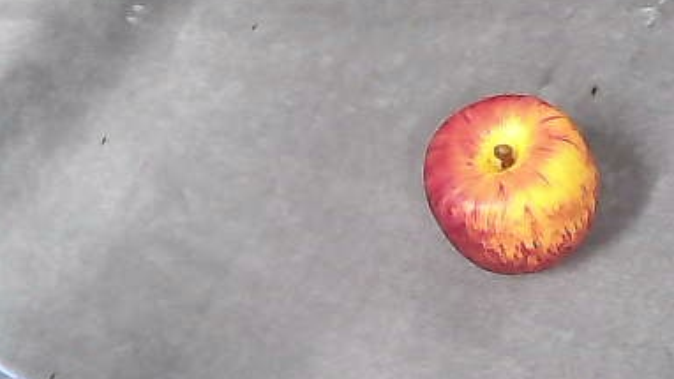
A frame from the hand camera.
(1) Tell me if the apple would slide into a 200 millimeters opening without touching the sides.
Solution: Yes.
